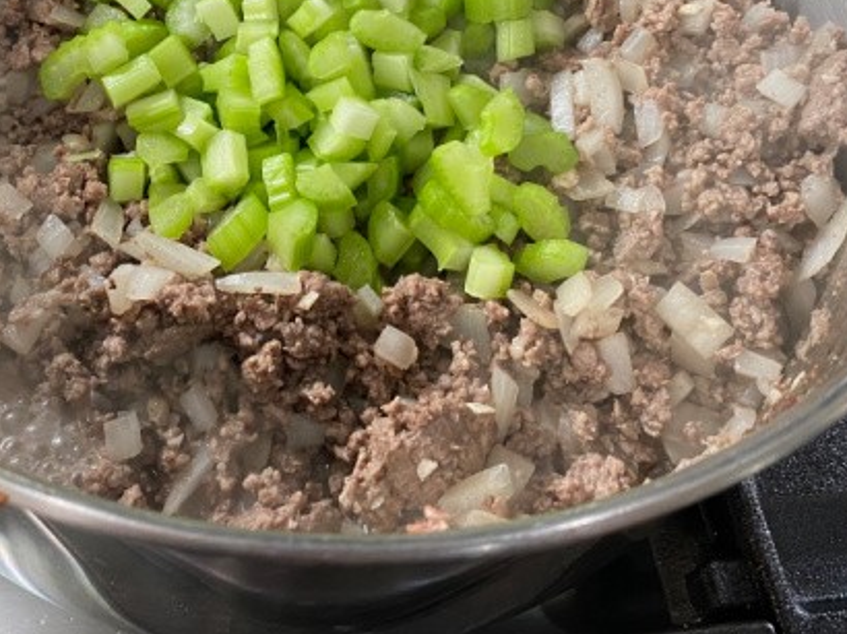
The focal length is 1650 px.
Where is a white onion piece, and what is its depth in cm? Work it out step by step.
Pixel: (170, 255)
Endpoints: (127, 240), (215, 267)
Size in pixels = sqrt((215 - 127)**2 + (267 - 240)**2) = 92 px
Actual size ~ 2.0 cm
Distance = focal length * actual size / size in pixels = 1650 * 2.0 / 92 = 35.9 cm
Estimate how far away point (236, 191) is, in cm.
36.8
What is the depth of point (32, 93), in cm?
39.1
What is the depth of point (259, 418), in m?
0.341
